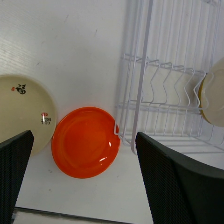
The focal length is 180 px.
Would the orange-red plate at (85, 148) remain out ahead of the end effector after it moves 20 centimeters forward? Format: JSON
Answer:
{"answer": false}
